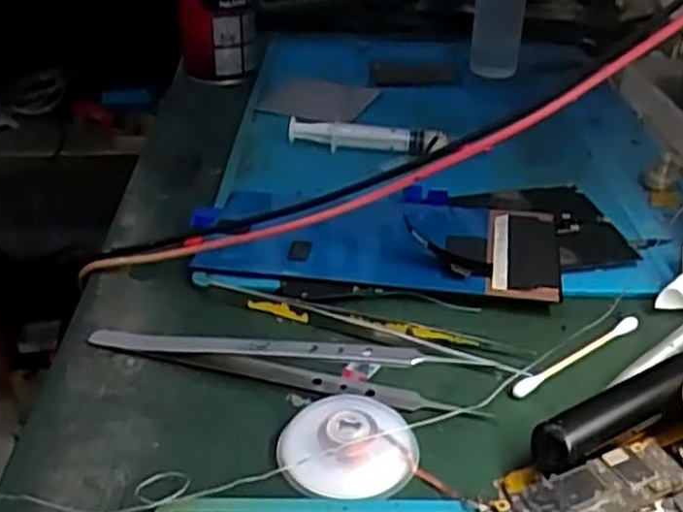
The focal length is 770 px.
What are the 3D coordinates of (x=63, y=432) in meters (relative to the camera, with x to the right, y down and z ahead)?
(-0.094, 0.060, 0.263)

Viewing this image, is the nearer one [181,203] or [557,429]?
[557,429]

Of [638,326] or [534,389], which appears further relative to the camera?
[638,326]

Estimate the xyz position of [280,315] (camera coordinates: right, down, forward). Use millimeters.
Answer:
(-25, 25, 318)

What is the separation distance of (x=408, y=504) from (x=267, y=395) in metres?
0.069

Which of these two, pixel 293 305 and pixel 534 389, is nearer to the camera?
pixel 534 389

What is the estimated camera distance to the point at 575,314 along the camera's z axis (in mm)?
320

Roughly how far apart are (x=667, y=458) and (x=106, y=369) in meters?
0.198

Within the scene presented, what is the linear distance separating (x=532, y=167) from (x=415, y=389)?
19.0 centimetres

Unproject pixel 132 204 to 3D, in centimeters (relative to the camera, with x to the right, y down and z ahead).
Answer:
(-10.6, -2.6, 39.2)

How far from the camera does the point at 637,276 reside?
1.117 feet

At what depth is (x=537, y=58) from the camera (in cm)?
65.4

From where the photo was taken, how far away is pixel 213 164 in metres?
0.445

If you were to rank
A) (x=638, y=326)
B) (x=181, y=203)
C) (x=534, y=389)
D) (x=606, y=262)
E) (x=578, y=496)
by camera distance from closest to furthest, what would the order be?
(x=578, y=496), (x=534, y=389), (x=638, y=326), (x=606, y=262), (x=181, y=203)

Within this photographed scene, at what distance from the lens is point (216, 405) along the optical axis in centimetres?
27.6

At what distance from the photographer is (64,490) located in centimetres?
24.1

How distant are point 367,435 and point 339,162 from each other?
237 millimetres

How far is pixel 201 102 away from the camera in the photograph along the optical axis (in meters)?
0.527

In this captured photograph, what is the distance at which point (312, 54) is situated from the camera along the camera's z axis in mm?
646

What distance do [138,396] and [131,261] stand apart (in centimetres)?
8.5

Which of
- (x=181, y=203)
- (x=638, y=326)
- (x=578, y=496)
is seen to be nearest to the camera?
(x=578, y=496)

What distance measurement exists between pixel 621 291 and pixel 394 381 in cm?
11.7

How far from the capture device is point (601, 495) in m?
0.227
